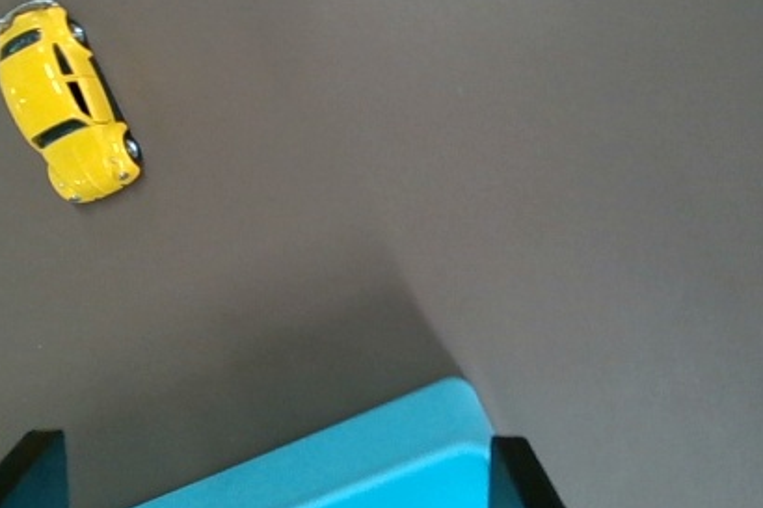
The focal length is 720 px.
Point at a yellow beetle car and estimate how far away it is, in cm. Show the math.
Pixel: (56, 93)
Opposite edges: (17, 8), (105, 195)
Span in the image = √((105 - 17)² + (195 - 8)²) = 207 px
Actual span ≈ 10.8 cm
Depth = focal length × actual span / span in the image = 720 × 10.8 / 207 = 37.6 cm
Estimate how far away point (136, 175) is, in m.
0.384
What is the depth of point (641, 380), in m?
0.376
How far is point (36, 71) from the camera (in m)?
0.359
